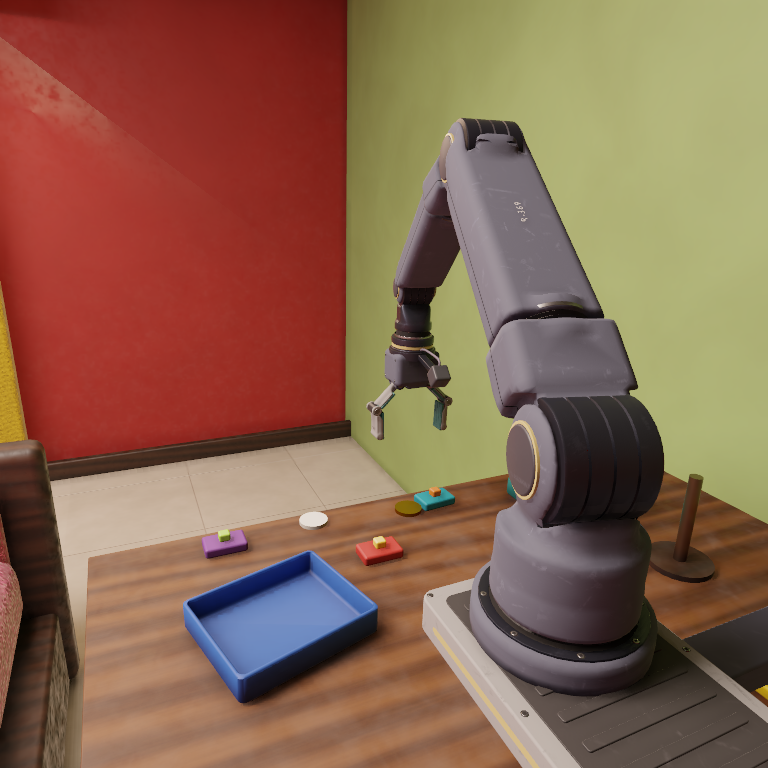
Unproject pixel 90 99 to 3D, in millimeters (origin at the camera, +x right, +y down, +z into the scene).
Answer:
(-1195, -1158, 2420)

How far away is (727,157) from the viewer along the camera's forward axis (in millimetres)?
1148

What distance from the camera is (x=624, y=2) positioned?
132.8 cm

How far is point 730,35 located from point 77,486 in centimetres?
278.9

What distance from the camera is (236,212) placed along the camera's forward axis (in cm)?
278.0

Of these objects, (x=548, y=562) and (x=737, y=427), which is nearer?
(x=548, y=562)

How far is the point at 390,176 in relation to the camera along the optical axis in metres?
2.496

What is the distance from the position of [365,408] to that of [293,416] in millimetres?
429

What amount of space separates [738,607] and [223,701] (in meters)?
0.640

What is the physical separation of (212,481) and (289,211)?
1.335 meters

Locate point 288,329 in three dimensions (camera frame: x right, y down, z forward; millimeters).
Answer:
(-490, -280, 3051)

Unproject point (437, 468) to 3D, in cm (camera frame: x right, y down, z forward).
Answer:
(21.5, 33.9, 238.7)

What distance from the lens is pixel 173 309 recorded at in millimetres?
2791

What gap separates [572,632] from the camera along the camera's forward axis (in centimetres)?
38.4

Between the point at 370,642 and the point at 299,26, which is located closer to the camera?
the point at 370,642

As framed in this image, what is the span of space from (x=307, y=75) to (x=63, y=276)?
1415mm

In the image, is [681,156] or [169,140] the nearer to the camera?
[681,156]

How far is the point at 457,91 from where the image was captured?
1.972m

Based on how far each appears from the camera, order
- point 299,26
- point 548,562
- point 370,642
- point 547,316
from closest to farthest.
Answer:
1. point 548,562
2. point 547,316
3. point 370,642
4. point 299,26

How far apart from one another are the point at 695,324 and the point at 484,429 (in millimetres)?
893

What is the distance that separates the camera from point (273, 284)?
2.951 meters

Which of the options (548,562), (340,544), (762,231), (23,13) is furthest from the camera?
(23,13)

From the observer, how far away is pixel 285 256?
9.628ft
